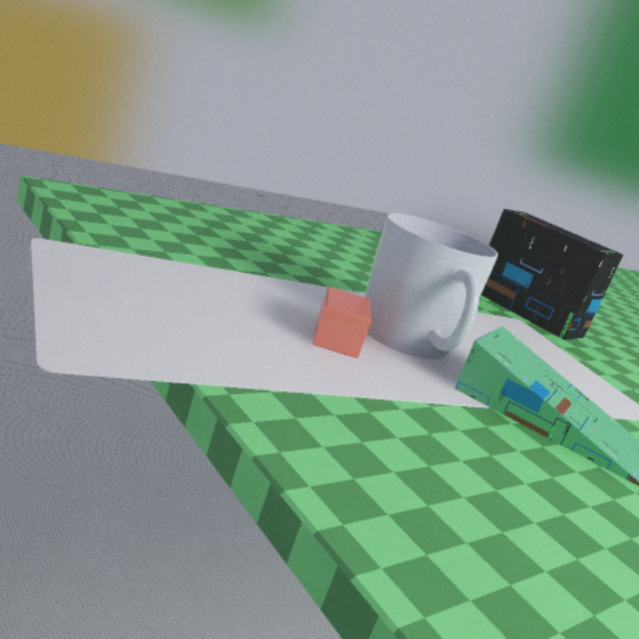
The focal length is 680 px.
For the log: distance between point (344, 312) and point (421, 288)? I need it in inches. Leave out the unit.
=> 3
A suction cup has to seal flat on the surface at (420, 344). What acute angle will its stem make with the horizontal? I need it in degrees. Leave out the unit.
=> 8
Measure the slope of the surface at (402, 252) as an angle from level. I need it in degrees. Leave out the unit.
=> 88
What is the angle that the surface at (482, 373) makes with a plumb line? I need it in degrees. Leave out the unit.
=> 0
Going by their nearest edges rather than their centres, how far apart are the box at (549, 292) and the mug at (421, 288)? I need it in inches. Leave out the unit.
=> 8
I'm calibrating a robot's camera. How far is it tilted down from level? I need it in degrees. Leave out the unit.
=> 20
